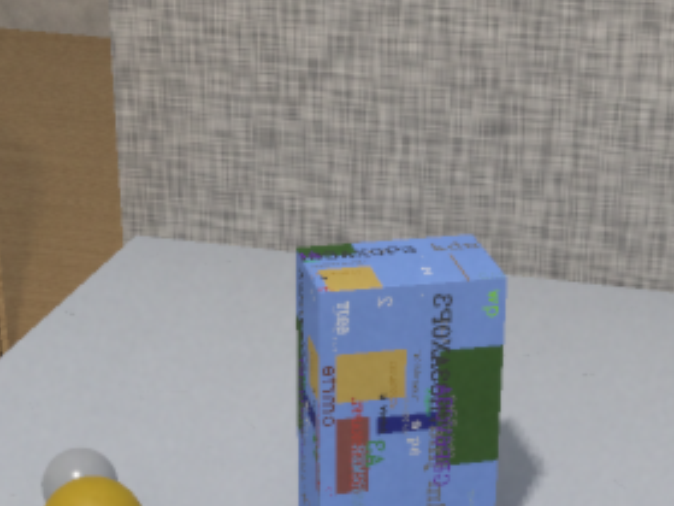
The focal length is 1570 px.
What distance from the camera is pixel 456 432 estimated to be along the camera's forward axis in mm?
822

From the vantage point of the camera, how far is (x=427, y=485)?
831 mm

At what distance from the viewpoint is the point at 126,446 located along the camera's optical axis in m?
0.97

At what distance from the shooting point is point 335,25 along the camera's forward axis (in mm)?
1204

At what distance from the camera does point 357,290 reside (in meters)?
0.78

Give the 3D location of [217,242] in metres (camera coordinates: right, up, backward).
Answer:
(-0.097, 0.008, -1.297)

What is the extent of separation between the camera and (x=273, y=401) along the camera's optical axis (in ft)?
3.39

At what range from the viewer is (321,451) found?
2.656 ft

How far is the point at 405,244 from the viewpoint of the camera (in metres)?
0.84

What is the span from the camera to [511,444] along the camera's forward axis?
97.6 centimetres

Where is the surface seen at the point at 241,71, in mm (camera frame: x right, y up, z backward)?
(-73, 139, -1238)

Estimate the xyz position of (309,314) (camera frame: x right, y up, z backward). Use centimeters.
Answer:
(-1.4, -3.2, -80.8)
